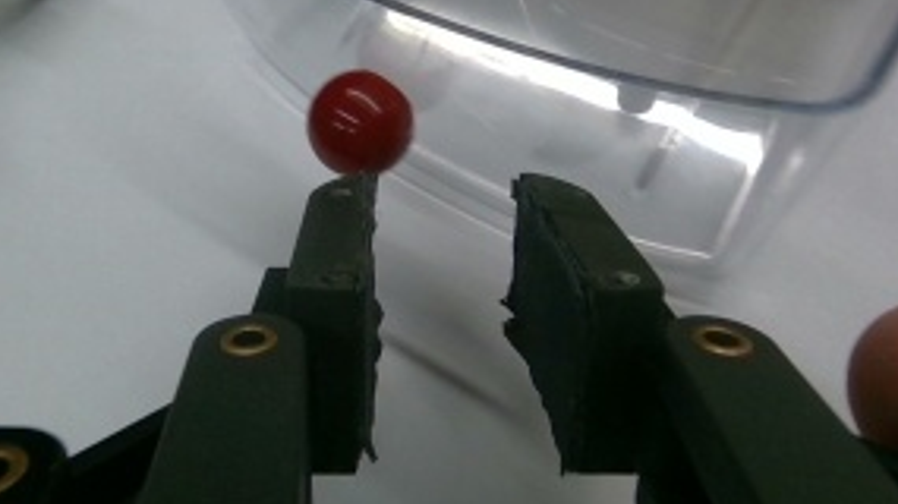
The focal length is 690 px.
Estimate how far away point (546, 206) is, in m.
0.088
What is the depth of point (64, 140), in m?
0.165
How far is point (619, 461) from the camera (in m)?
0.073
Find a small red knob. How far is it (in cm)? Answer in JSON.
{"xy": [363, 121], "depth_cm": 11.0}
